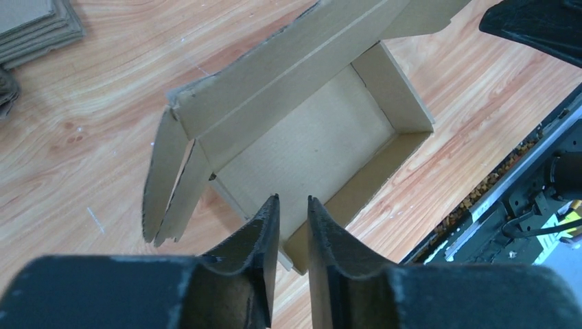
From where this photo was taken, how far away is the spot at pixel (287, 259)? No need to be exact. Say it as you would aloud. Twenty-five centimetres
Report the depth value at the spot at pixel (222, 210). No need to be exact. Say it as you would aloud. Twenty-five centimetres
How far does the camera sit from the spot at pixel (359, 66)? No need to be exact. Say it as you would aloud. Twenty-nine centimetres
Can you tell how far the spot at pixel (373, 227) is from the camera? No need to be exact. Say it as you would aloud. Thirty-one centimetres
What's the distance to the spot at pixel (36, 84) from the camera position? No need to be exact. Say it as you would aloud. Twenty-one centimetres
How distant is the spot at pixel (243, 287) from the spot at pixel (19, 181)? No need to be exact. Say it as you would aloud. Twenty-five centimetres
The spot at pixel (243, 287) vs the spot at pixel (19, 181): is the first one nearer the camera? Yes
